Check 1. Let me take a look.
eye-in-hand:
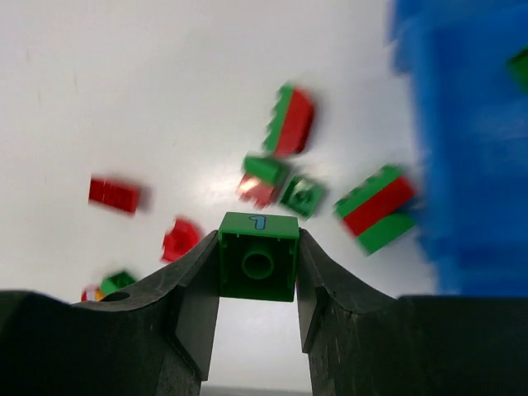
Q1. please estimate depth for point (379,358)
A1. 1.7 inches.

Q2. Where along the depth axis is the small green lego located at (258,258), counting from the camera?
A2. The depth is 5.5 inches.

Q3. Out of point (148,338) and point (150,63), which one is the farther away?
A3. Point (150,63), I'd say.

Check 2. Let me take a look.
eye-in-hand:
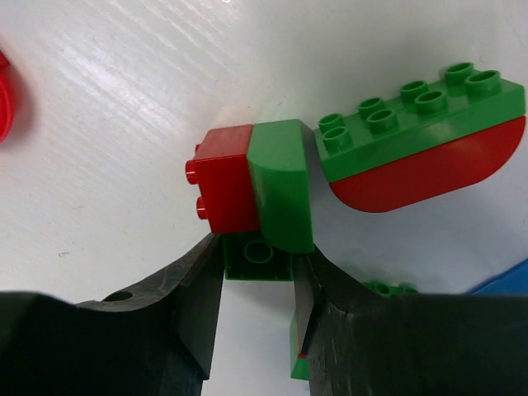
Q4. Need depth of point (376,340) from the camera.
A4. Its depth is about 1.7 inches.

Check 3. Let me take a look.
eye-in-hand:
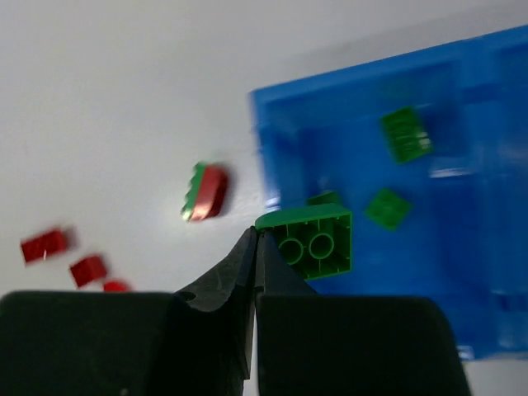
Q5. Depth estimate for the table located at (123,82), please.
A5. That's 15.5 inches.

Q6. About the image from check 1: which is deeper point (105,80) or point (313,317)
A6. Point (105,80) is the more distant one.

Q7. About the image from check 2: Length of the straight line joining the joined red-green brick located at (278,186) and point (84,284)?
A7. It comes to 6.0 inches.

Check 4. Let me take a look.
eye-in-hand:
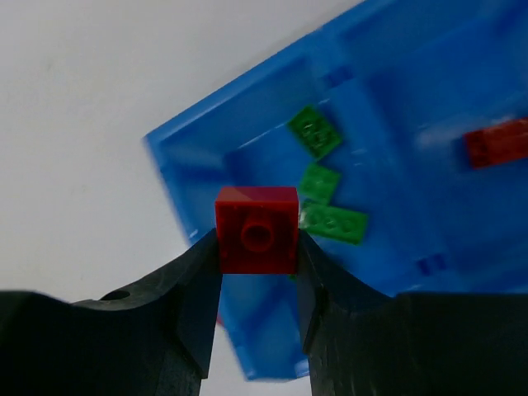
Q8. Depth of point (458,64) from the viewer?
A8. Roughly 11.4 inches from the viewpoint.

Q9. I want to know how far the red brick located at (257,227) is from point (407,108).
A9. Around 9.3 inches.

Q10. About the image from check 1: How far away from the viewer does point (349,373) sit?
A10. About 2.2 inches.

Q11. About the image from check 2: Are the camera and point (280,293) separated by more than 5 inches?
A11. yes

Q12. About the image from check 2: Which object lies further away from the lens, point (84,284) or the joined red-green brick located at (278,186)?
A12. Point (84,284), I'd say.

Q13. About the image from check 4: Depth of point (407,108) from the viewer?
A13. I'd say 11.9 inches.

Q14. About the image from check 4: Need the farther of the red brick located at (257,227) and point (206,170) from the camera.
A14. Farther: point (206,170)

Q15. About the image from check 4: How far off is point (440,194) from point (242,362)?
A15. I'd say 8.8 inches.

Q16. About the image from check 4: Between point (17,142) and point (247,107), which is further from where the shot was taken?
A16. Point (17,142) lies farther out.

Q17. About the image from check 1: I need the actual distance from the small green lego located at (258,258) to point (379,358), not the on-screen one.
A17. My estimate is 3.9 inches.

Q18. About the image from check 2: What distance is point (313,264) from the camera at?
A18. Around 3.9 inches.

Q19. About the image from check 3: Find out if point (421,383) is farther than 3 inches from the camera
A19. no

